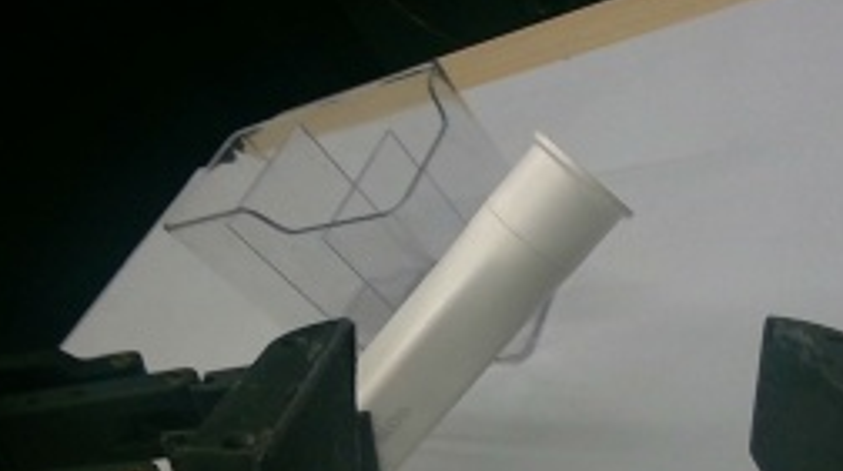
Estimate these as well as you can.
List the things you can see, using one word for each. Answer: Tube, container, gripper, surface
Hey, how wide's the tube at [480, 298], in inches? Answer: About 0.9 inches, judging by the image.
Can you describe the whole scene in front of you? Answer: A whitish tube with a flared end lies at a slant between the dark jaws of my gripper. Behind it is a clear plastic container with a wavy edge, resting on a white surface with a light wood-coloured strip along its far side. The background beyond that is very dark.
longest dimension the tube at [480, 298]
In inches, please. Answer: Roughly 2.7 inches at its longest.
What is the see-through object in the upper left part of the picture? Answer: It is a clear plastic container with a wavy edge.
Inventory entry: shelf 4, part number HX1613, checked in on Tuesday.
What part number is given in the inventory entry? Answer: The part number is HX1613.
